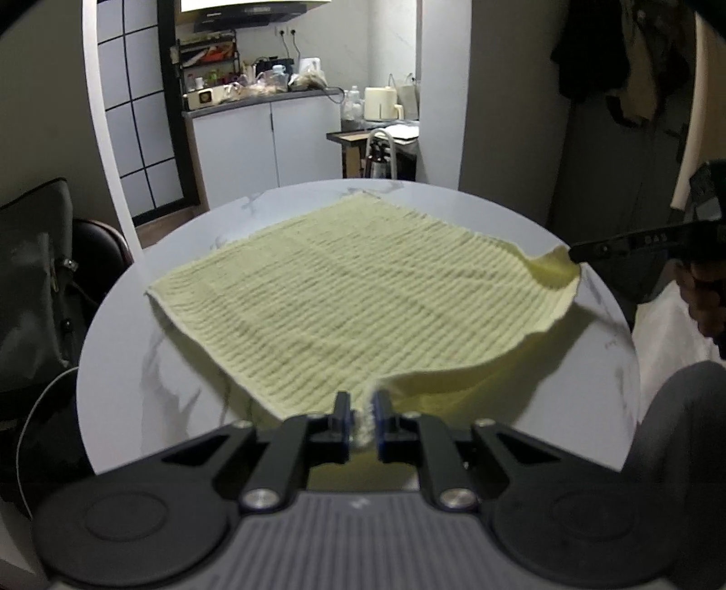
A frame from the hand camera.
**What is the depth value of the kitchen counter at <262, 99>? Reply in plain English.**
It's roughly 1623 mm from the lens.

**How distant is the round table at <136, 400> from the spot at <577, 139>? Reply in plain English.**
Approximately 2068 mm.

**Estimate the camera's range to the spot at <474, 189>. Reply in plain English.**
The spot at <474, 189> sits about 1277 mm away.

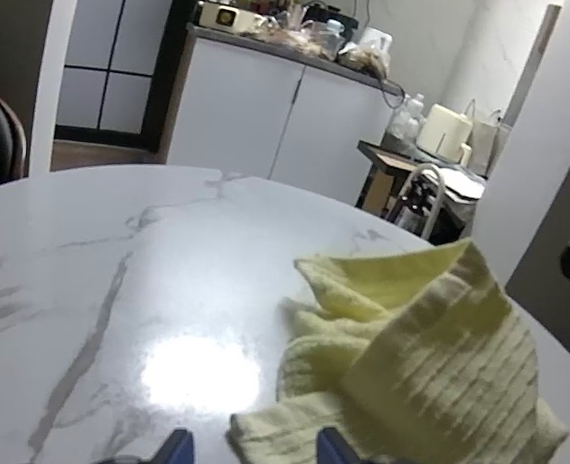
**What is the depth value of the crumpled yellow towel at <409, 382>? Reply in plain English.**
It's roughly 200 mm from the lens.

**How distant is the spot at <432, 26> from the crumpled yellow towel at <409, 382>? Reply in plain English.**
Approximately 2768 mm.

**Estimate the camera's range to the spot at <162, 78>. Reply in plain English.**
The spot at <162, 78> sits about 2340 mm away.

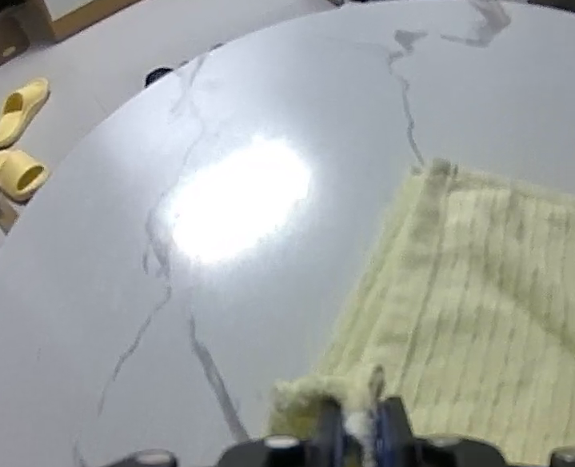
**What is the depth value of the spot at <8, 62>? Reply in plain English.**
It's roughly 1871 mm from the lens.

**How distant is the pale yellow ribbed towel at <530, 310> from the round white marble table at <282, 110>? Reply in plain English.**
Approximately 200 mm.

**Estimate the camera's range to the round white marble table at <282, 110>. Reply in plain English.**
The round white marble table at <282, 110> sits about 370 mm away.

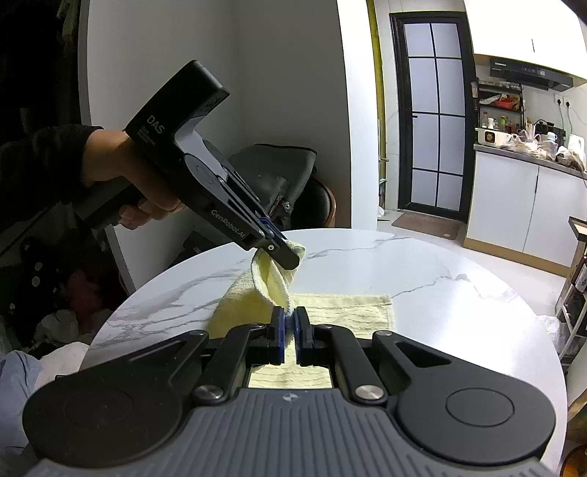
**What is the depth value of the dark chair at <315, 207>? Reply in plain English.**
It's roughly 821 mm from the lens.

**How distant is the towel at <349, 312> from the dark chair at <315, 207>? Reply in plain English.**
Approximately 561 mm.

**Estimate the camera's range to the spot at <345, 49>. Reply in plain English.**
The spot at <345, 49> sits about 665 mm away.

